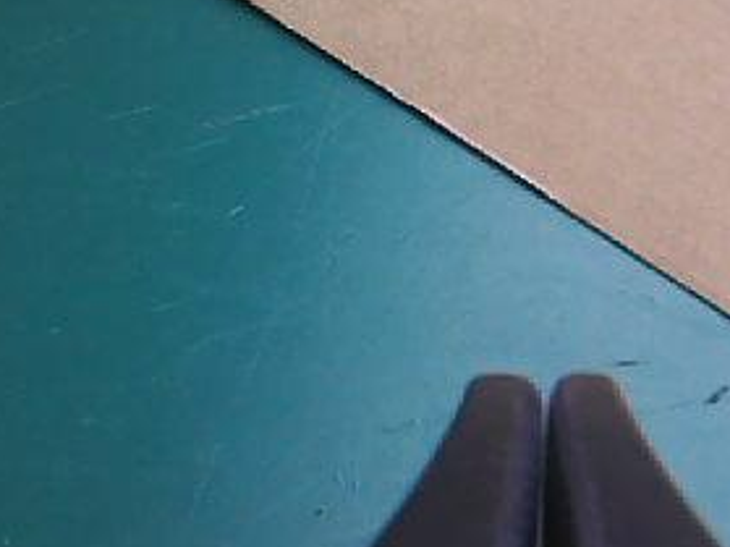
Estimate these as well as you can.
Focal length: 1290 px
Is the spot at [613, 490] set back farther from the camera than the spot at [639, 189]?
nope
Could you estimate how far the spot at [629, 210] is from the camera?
The camera is 27.0 cm from the spot at [629, 210].
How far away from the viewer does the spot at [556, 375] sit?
25.6 cm.
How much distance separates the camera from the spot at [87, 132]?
It's about 30.0 cm away.
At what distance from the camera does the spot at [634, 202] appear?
It's about 27.0 cm away.
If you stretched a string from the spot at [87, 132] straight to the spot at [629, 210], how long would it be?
approx 12.3 cm
